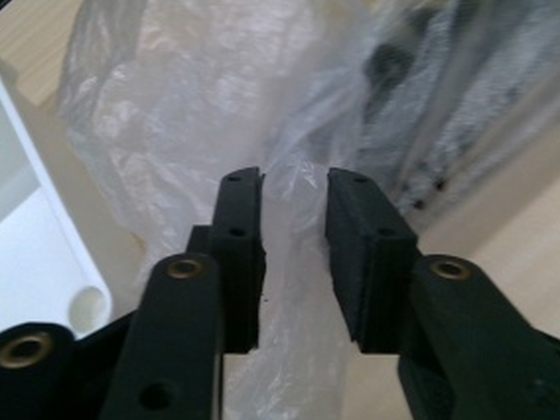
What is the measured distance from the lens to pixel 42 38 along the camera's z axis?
0.34m

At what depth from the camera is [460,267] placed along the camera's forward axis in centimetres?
7.6

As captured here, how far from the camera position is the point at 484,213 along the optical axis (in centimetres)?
19.3

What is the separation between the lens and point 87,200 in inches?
7.62

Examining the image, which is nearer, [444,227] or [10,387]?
[10,387]

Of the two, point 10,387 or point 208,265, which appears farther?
point 208,265

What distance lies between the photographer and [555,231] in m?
0.18

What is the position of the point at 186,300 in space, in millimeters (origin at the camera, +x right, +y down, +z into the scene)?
(-15, 14, 66)

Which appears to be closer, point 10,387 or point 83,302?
point 10,387

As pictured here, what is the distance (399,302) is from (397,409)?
117 millimetres

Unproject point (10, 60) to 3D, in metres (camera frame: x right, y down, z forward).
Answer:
(-0.222, -0.124, 0.341)

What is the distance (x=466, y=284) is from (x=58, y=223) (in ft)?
0.84

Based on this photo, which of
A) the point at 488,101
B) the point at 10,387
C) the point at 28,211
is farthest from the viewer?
the point at 28,211

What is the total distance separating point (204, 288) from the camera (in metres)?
0.07

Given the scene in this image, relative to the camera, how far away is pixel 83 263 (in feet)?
0.49

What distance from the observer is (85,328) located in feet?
0.47

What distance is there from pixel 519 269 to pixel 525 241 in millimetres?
12

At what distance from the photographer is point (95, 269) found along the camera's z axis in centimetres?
14.6

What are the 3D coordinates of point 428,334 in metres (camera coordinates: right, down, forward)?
(0.023, 0.019, 0.068)

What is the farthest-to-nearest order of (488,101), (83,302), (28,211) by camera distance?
(28,211), (488,101), (83,302)

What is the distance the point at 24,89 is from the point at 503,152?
0.33m
